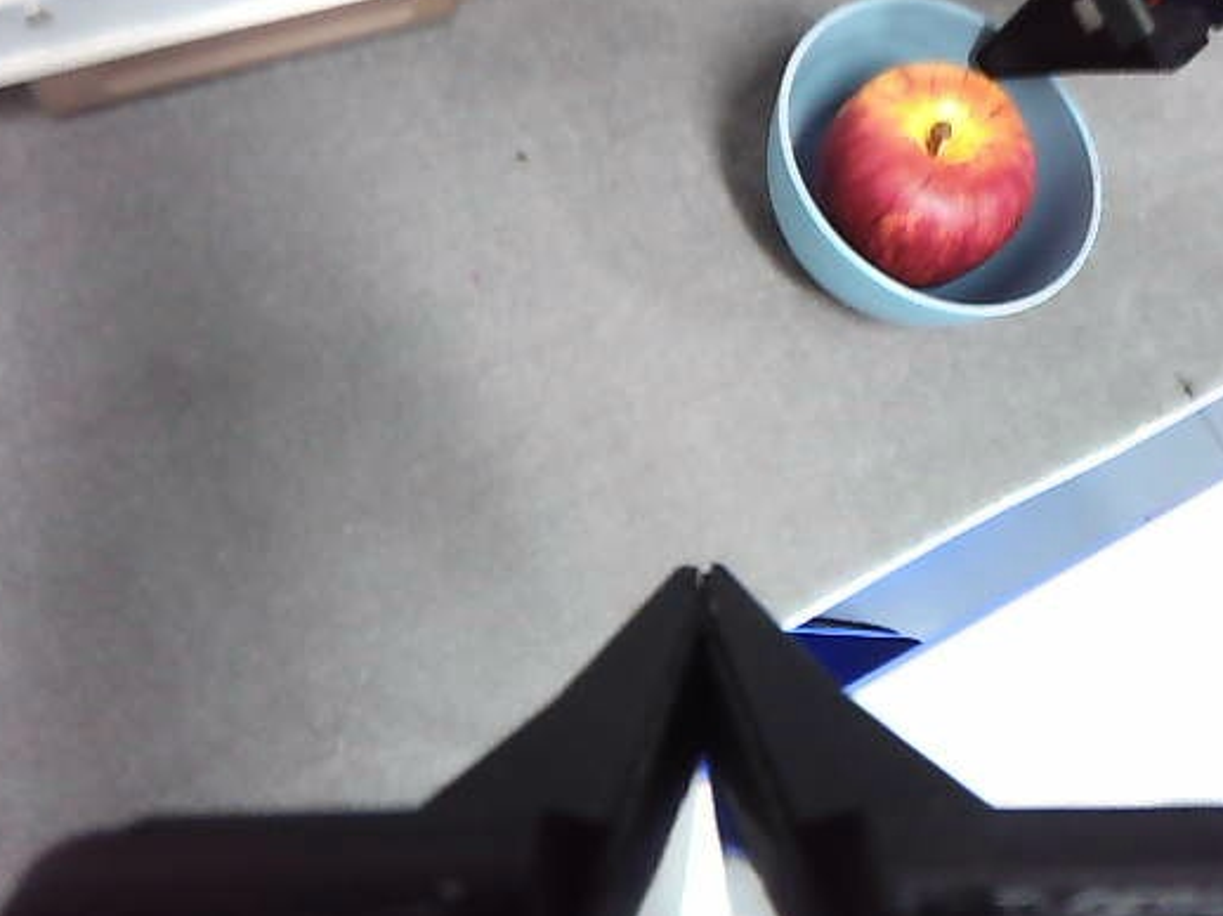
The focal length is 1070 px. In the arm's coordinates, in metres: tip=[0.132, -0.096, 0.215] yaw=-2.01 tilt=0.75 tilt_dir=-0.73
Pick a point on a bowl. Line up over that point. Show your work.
Bowl: pixel (1061, 241)
Going straight down, the gripper lands at: (516, 730)
Offset right in the picture ≈ 0.171 m
Offset up in the picture ≈ 0.159 m
Picture right, in the arm's axes = (cos(yaw), sin(yaw)) = (cos(-2.01), sin(-2.01)) = (-0.425, -0.905)
Picture up, in the arm's axes = (-sin(yaw), cos(yaw)) = (0.905, -0.425)
Move = offset right × picture right + offset up × picture up = 0.171 × (-0.425, -0.905) + 0.159 × (0.905, -0.425) = (0.071, -0.222) m
Target = tip + move = (0.132, -0.096) + (0.071, -0.222) = (0.203, -0.318) m
Length of the move = √(0.071² + (-0.222)²) = 0.233 m
Already lined up (within 0.02 m)? 0.233 ≥ 0.02, so no
